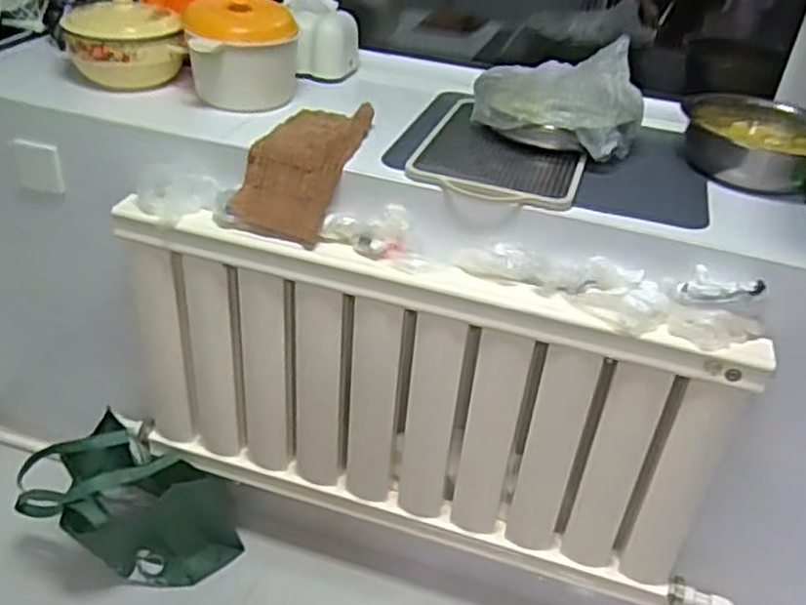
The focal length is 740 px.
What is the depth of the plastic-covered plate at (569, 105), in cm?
118.5
